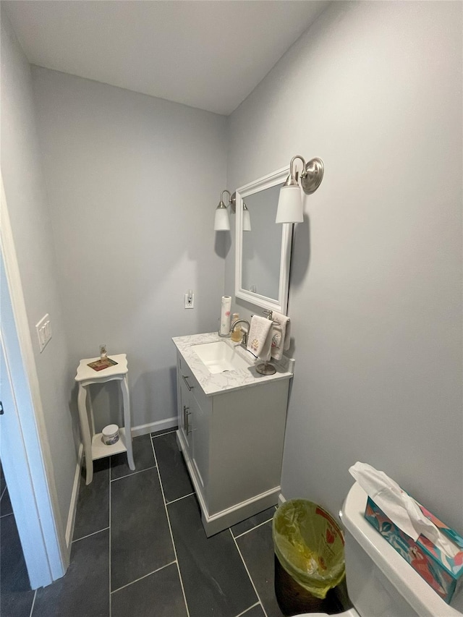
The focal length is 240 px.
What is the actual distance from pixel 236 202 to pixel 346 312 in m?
1.12

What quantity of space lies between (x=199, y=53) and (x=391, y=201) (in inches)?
46.5

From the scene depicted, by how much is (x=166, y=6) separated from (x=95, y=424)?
231 centimetres

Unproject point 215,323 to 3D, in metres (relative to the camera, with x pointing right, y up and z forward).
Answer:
(-0.14, -0.13, 2.05)

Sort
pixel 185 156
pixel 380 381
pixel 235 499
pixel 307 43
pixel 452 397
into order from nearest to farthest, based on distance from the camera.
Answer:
pixel 452 397
pixel 380 381
pixel 307 43
pixel 235 499
pixel 185 156

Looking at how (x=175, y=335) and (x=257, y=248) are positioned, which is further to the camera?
(x=175, y=335)

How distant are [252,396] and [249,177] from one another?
131cm

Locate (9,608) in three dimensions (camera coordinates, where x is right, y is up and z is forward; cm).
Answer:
(-91, -123, 99)

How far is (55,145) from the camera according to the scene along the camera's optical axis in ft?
4.44

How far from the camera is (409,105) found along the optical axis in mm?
691

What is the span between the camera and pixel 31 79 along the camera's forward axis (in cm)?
125

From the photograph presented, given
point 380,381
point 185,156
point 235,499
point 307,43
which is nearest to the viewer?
point 380,381

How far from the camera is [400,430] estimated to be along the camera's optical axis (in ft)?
2.53

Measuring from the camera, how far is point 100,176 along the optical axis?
4.86 ft

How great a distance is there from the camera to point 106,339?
1.70 metres

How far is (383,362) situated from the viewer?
0.81 m

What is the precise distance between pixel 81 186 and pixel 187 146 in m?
0.74

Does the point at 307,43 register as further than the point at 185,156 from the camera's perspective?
No

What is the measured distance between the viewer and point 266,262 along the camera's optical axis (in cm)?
141

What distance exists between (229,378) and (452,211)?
1013 mm

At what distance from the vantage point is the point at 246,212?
1.57 meters

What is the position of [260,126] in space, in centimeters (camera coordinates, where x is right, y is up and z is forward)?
(16, 104, 138)

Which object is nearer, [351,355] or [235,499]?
[351,355]
